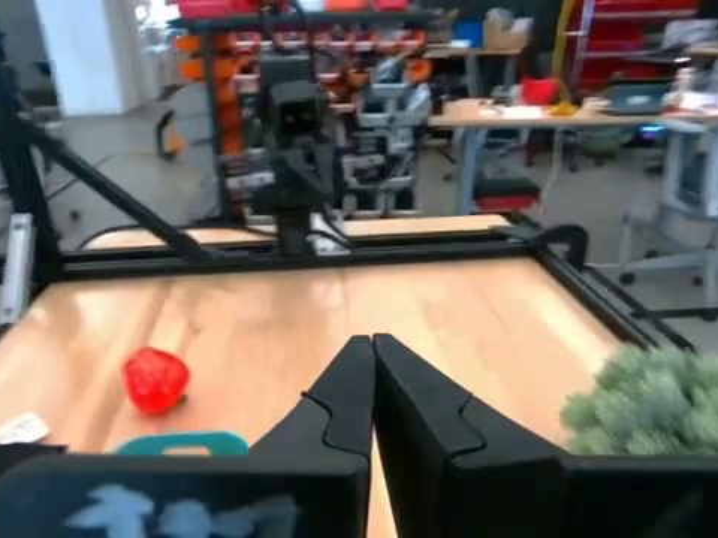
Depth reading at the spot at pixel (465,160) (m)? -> 2.78 metres
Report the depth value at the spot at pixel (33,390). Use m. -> 0.46 metres
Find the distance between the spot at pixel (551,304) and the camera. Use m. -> 0.62 metres
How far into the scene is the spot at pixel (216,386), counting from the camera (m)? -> 0.47 metres
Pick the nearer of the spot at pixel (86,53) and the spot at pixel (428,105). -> the spot at pixel (428,105)
